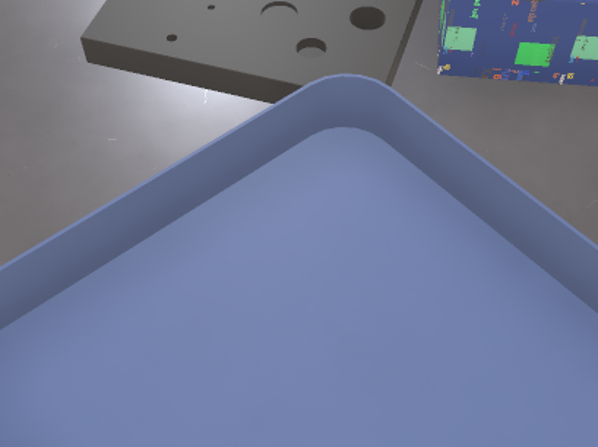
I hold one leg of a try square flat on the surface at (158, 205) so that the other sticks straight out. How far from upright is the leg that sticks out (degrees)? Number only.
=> 90
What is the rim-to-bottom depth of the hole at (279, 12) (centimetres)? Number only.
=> 0.3
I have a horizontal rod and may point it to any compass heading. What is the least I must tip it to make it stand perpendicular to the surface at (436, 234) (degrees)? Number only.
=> 90
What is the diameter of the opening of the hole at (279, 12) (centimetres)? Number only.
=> 2.4
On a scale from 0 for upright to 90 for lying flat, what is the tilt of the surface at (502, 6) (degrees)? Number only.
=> 0
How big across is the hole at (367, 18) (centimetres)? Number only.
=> 2.3
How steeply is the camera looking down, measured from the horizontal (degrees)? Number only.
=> 52
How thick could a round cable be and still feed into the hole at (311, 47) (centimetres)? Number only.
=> 1.9
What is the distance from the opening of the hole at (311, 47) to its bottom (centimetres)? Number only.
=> 0.7
